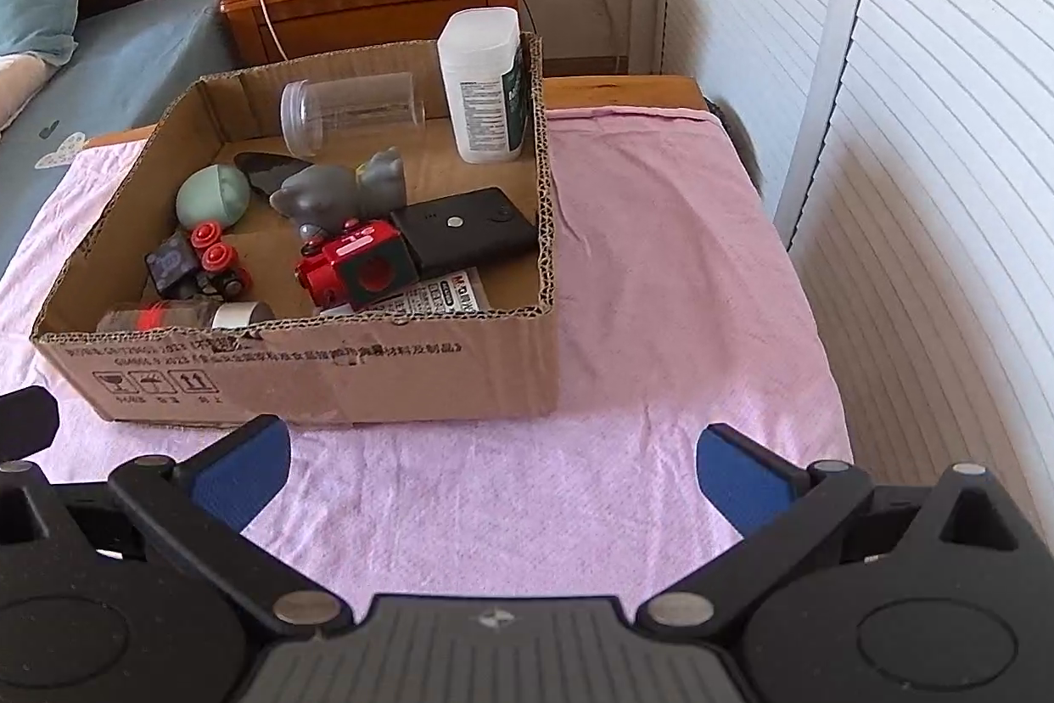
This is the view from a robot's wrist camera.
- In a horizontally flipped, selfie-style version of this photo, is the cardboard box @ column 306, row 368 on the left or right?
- right
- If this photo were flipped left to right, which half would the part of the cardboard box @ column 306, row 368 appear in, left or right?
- right
